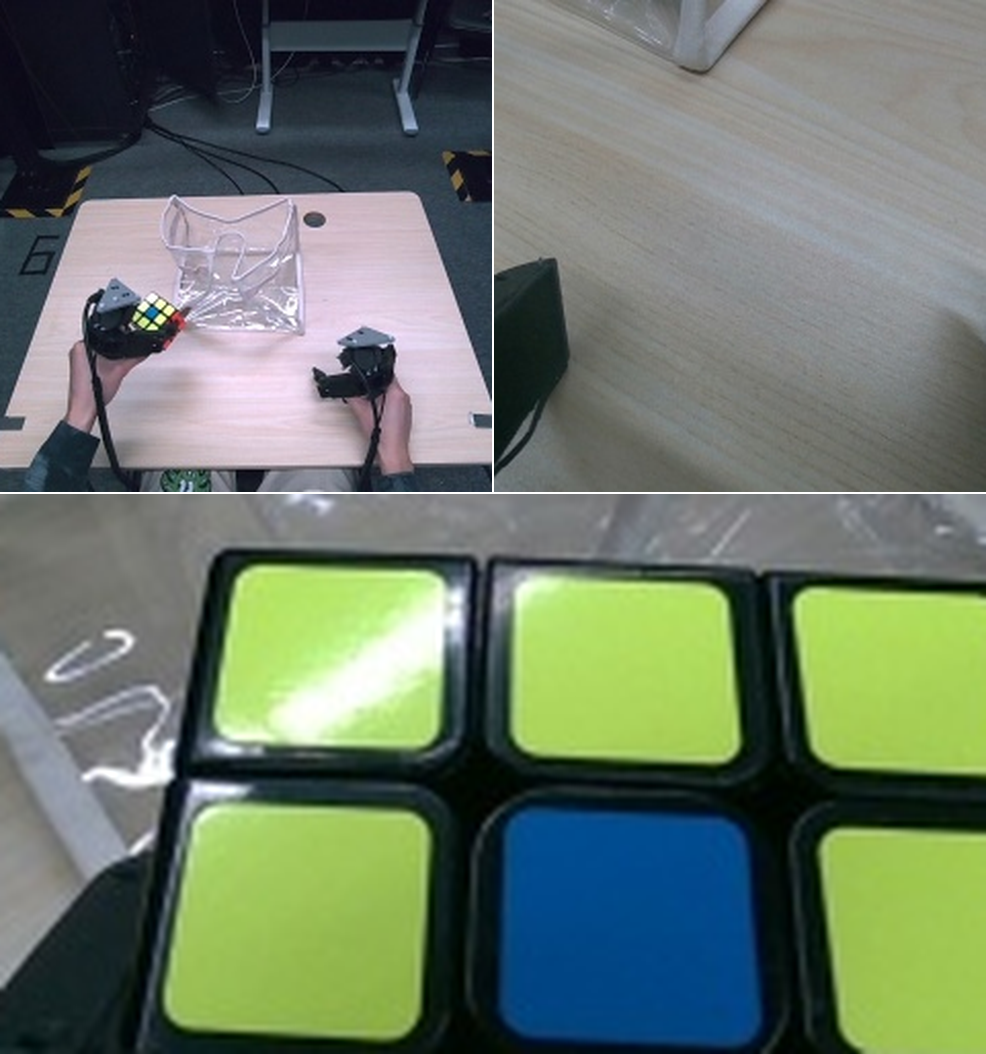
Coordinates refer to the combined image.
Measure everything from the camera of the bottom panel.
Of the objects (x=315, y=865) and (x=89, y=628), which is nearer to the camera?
(x=315, y=865)

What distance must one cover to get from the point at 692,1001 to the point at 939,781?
2.5cm

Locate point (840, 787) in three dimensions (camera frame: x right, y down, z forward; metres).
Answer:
(0.024, 0.001, 0.082)

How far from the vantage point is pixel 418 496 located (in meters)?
0.33

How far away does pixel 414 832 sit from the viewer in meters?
0.08

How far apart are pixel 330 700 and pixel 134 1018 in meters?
0.03

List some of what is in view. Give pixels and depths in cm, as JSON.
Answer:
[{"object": "cube", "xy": [632, 1018], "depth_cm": 7.2}, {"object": "bag", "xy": [128, 562], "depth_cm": 30.7}]

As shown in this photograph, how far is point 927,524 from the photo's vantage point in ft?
1.10

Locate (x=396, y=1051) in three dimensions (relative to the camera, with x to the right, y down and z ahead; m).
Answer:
(-0.006, 0.017, 0.072)

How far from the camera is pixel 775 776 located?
8.3 centimetres

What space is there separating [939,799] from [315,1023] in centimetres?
4.5

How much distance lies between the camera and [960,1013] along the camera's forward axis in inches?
2.86

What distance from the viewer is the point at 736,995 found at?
0.240ft

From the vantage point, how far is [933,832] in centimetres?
8.0

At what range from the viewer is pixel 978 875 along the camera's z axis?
0.08 meters

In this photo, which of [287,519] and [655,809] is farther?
[287,519]

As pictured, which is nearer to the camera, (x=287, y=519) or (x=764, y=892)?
(x=764, y=892)

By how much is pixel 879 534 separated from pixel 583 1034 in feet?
0.95
